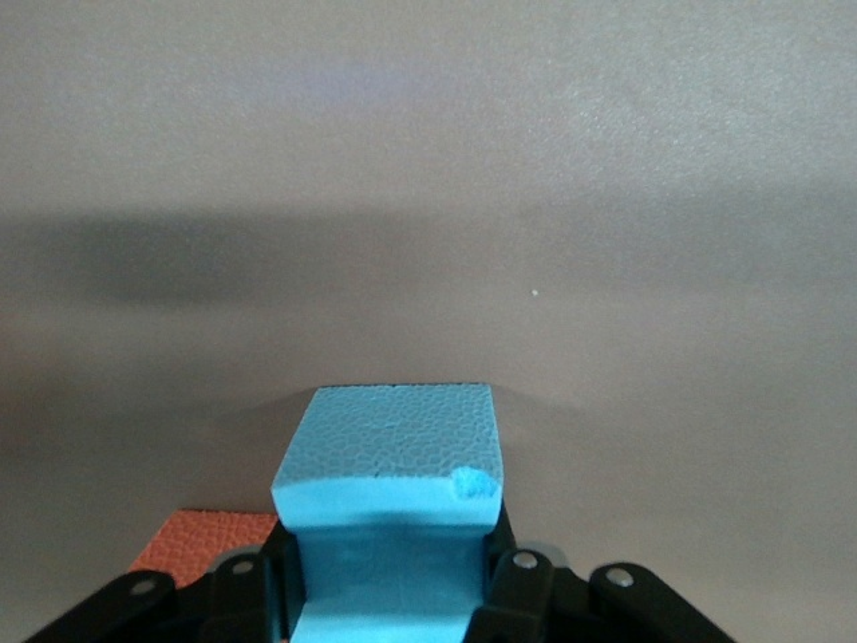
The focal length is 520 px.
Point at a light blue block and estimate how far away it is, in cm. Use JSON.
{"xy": [388, 489], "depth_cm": 11.8}
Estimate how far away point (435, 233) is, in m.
0.162
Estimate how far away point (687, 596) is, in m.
0.197
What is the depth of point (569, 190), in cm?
15.8
